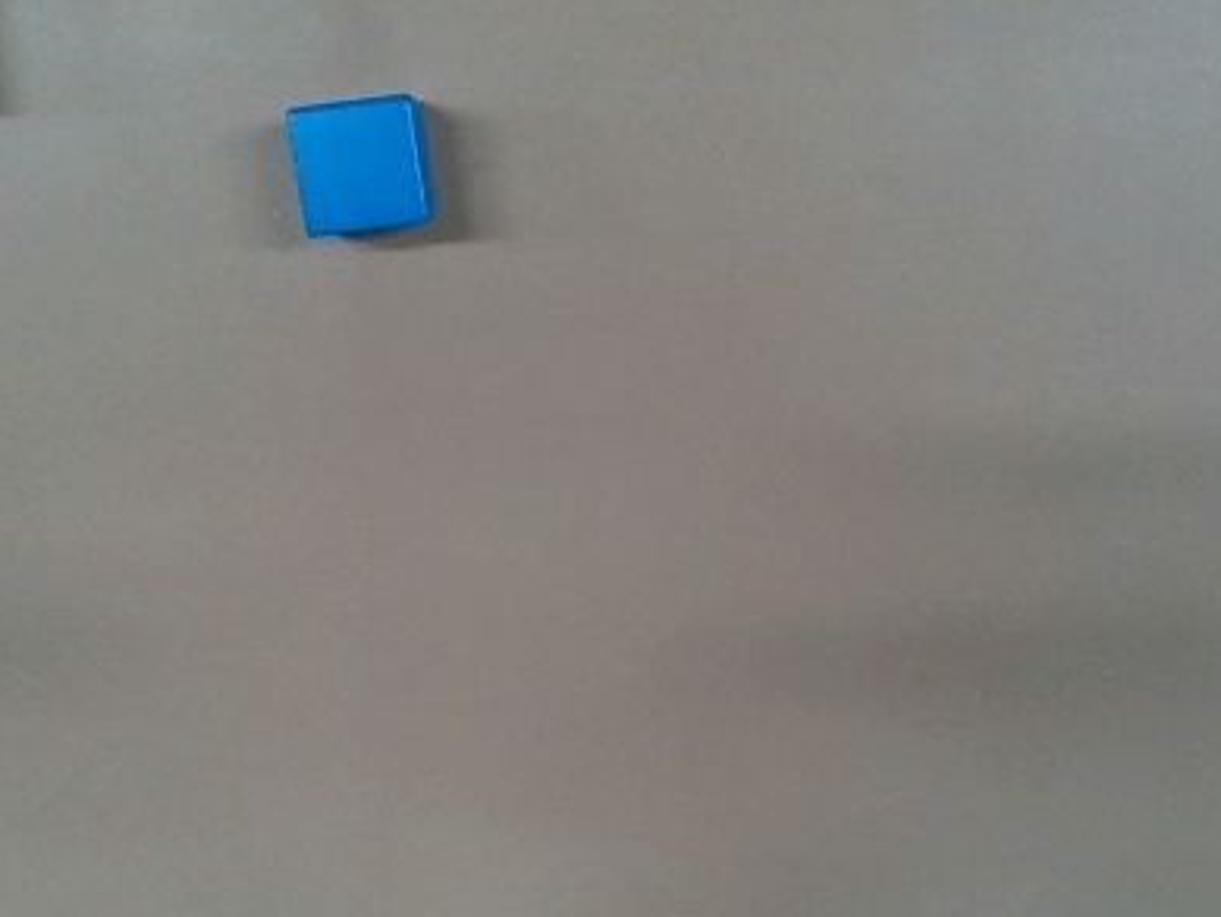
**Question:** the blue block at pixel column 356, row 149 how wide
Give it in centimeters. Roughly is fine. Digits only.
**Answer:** 5

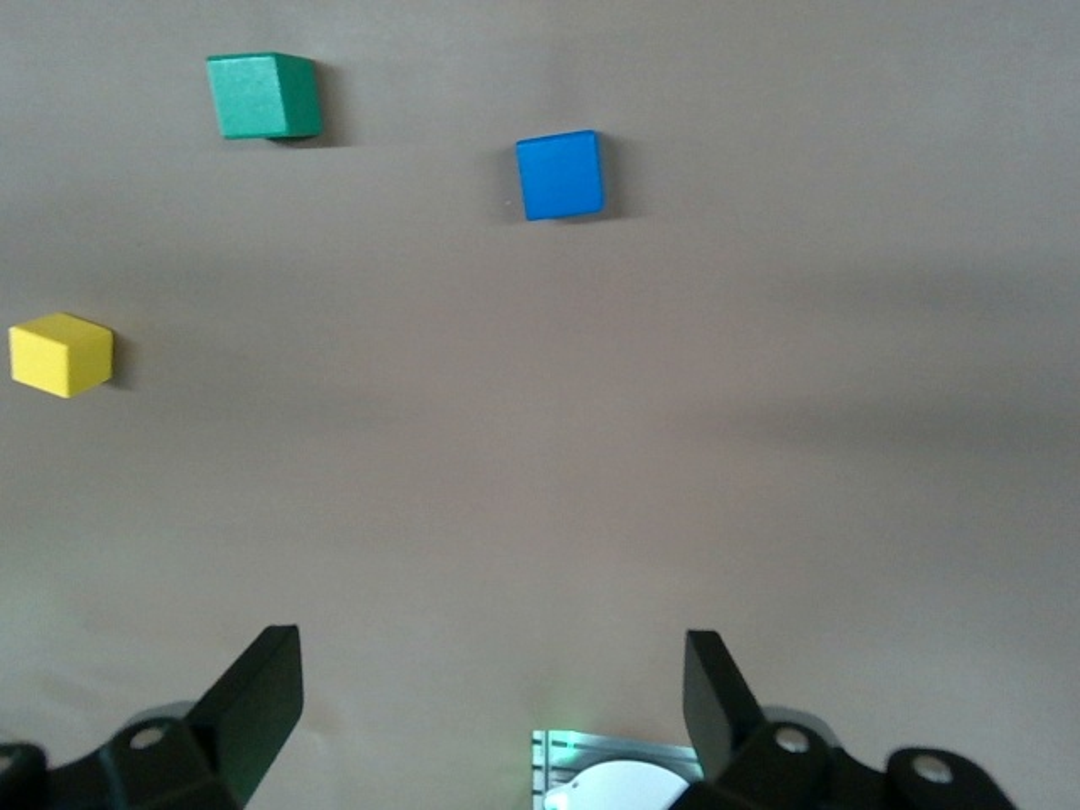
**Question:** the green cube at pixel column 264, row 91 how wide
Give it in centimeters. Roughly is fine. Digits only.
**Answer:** 7

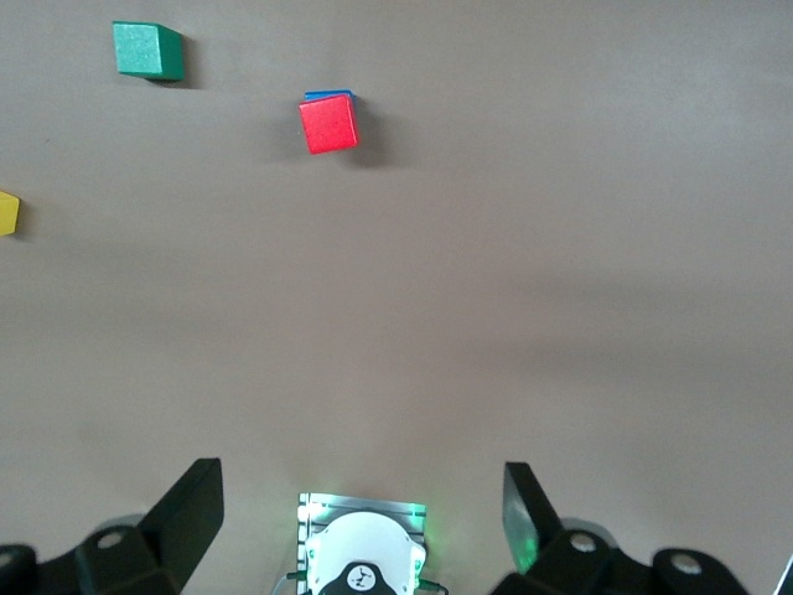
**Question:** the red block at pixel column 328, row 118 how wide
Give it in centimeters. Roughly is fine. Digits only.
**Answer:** 5

